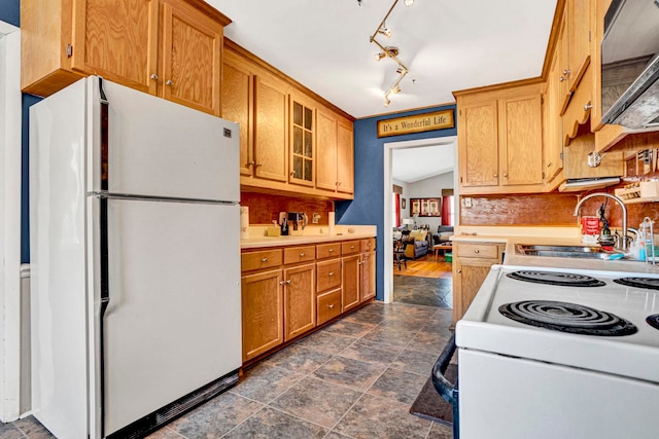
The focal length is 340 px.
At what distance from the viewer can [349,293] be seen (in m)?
3.59

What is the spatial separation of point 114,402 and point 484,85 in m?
3.68

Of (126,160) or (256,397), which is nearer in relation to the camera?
(126,160)

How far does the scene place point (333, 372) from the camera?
2271 mm

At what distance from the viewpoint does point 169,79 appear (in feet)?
6.09

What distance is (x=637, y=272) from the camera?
1.23 meters

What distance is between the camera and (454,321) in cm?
325

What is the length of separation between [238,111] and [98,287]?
1.62 meters

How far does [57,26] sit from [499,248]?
10.9 ft

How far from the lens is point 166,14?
186cm

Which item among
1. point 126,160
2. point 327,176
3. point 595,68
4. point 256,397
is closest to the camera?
point 595,68

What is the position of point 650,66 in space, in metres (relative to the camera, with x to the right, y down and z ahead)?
(0.60, -0.28, 0.63)

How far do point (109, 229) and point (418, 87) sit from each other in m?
2.89

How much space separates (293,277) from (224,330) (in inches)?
33.4

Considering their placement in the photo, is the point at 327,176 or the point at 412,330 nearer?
the point at 412,330

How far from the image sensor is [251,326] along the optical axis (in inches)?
90.7

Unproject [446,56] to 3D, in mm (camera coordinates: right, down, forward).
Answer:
(922, -1292, 2680)

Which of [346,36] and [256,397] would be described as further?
[346,36]

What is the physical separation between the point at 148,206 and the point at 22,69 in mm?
979

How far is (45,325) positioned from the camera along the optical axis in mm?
1634

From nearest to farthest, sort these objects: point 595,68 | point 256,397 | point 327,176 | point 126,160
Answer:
1. point 595,68
2. point 126,160
3. point 256,397
4. point 327,176

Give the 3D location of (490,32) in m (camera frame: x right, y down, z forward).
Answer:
(1.12, -1.30, 2.35)

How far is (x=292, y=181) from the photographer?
10.4 feet
